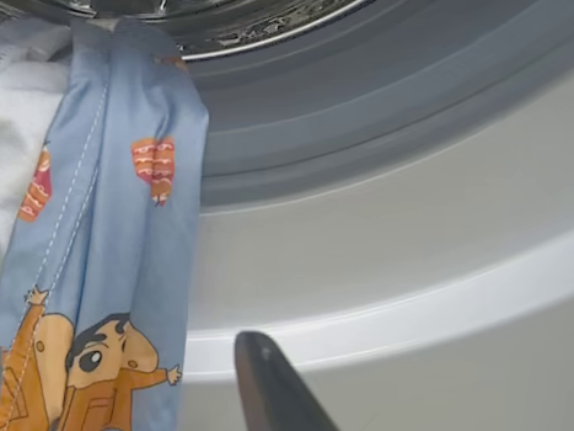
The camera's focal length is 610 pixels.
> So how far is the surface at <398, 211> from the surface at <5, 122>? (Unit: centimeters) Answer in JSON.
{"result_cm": 13.4}
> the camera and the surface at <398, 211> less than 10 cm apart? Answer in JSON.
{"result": false}
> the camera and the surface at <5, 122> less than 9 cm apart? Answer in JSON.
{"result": false}
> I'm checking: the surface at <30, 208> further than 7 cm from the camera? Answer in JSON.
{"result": true}
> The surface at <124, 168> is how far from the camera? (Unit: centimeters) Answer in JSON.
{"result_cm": 16.5}
